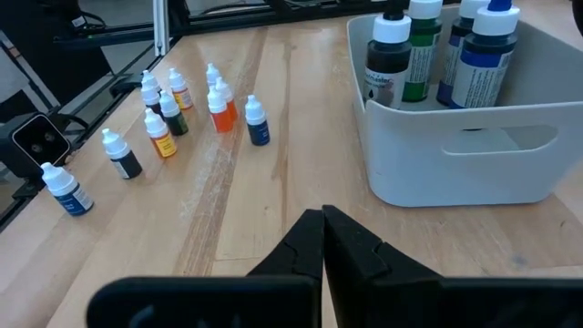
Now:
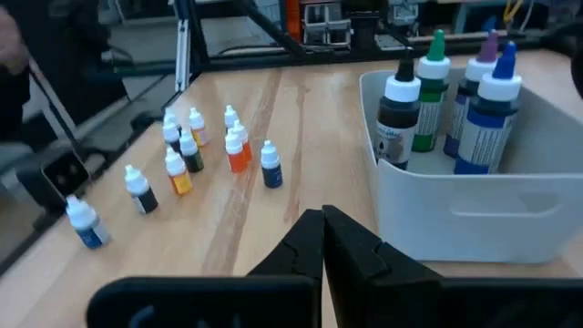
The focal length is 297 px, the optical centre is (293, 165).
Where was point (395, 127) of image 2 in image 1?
[385, 72]
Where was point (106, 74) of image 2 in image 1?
[80, 43]
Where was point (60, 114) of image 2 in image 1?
[42, 91]
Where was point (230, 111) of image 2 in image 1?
[212, 69]
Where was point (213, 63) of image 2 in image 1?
[193, 24]
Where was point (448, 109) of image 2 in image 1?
[441, 53]
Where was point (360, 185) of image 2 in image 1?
[350, 138]
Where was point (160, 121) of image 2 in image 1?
[140, 86]
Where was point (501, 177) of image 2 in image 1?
[498, 109]
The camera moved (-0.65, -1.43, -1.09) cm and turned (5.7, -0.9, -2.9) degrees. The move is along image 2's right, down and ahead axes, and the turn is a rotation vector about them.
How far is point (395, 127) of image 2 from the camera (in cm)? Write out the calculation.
In image 1: (385, 72)
Lens distortion: small
Without the rotation = (385, 72) rotated by (-5.7, 0.9, 2.9) degrees = (392, 108)
Shift in y = 108 - 127 = -19 px
Pixels from centre = 108 - 165 = -57 px
Depth = (focal length · move down - pixels from centre · move ahead) / shift = (297 · (-1.43) - (-57) · (-1.09)) / (-19) = (-424.71 - 62.13) / (-19) = -486.84 / (-19) = 25.6 cm
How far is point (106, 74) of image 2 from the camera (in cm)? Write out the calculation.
In image 1: (80, 43)
Lens distortion: small
Without the rotation = (80, 43) rotated by (-5.7, 0.9, 2.9) degrees = (100, 68)
Shift in x = 100 - 106 = -6 px, too small to triangulate
Depth by eye ≈ 67.3 cm
